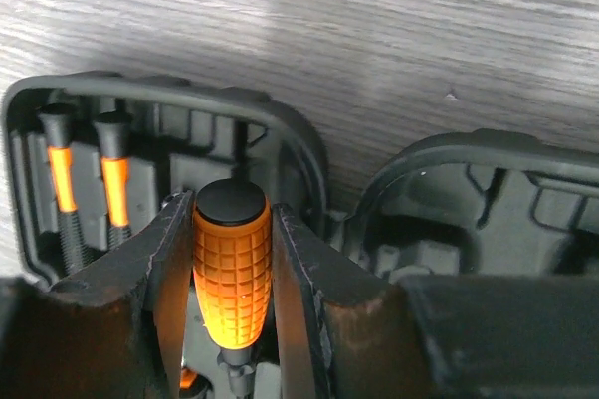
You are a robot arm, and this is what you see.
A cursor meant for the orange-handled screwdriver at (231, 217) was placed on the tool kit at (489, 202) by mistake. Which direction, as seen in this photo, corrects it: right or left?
left

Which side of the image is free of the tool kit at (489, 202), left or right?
left

